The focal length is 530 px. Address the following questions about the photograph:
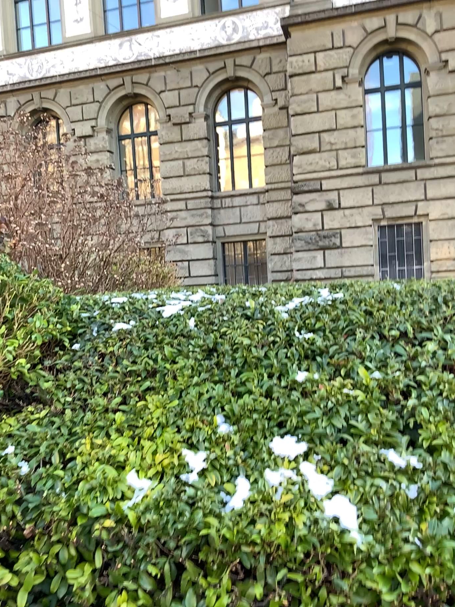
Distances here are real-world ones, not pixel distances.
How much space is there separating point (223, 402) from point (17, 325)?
1.34 m

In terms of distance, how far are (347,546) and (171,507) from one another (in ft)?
2.19

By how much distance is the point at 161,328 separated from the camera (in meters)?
3.02

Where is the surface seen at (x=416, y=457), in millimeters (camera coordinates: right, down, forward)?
(721, 586, 2011)

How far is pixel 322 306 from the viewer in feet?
10.1

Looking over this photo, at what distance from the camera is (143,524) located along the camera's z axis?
2.01m

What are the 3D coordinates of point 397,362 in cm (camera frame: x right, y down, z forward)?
(81, 28, 251)

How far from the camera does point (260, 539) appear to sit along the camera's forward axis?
6.12 feet

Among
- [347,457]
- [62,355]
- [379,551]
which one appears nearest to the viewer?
[379,551]

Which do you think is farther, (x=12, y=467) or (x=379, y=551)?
(x=12, y=467)

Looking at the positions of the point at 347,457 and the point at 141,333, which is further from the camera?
the point at 141,333

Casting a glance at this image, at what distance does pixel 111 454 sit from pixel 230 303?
4.43 ft

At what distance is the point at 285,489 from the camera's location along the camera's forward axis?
6.58 ft

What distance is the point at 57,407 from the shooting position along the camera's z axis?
2580 mm

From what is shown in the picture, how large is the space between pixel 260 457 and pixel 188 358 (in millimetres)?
750

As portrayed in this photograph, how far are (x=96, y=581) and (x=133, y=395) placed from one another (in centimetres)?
82

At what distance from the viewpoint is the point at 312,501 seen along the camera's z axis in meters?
1.95

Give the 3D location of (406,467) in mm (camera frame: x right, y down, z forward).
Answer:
(675, 617, 1988)

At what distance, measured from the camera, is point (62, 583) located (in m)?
2.12

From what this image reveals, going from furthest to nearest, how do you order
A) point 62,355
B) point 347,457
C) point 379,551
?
point 62,355 > point 347,457 > point 379,551

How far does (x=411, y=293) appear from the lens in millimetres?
3246

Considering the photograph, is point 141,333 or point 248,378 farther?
point 141,333

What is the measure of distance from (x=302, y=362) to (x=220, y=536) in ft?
3.20
